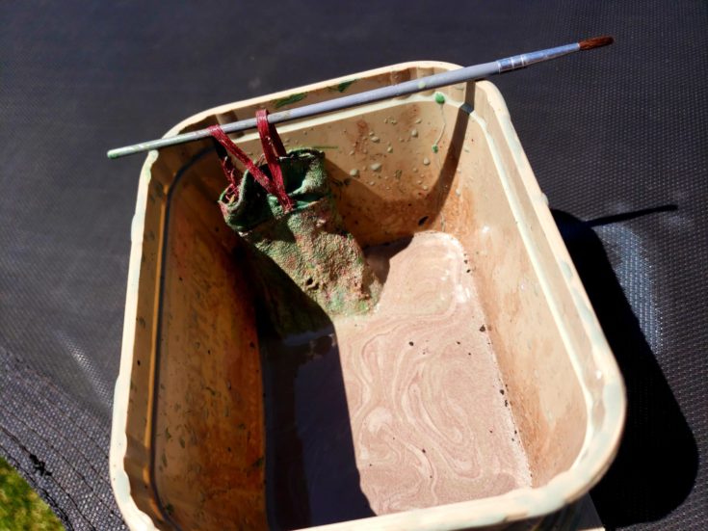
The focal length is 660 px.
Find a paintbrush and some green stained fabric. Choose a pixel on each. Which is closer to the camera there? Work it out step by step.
Paintbrush: at (378, 94), depth ≈ 25.3 cm
Green stained fabric: at (302, 248), depth ≈ 28.8 cm
Compare the depths: 25.3 < 28.8
Answer: paintbrush
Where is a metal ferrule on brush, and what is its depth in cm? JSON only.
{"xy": [535, 57], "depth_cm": 24.0}
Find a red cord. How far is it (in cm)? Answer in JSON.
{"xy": [273, 155], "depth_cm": 26.2}
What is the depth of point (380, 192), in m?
0.312
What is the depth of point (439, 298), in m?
0.306
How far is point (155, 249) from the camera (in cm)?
25.7
